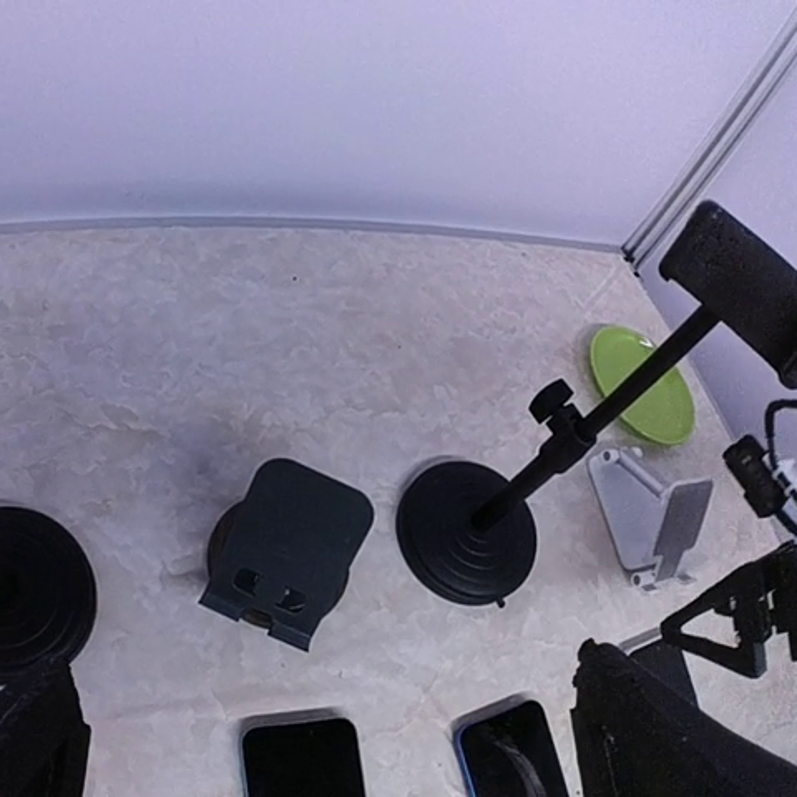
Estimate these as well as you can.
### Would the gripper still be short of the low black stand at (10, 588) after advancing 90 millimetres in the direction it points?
yes

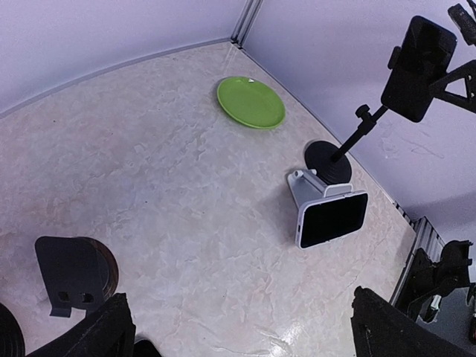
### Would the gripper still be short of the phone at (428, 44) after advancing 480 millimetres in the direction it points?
no

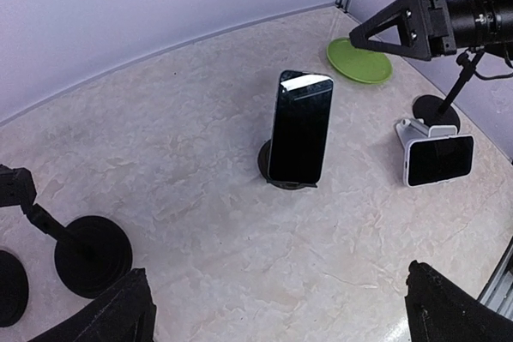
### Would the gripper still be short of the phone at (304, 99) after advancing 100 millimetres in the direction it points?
yes

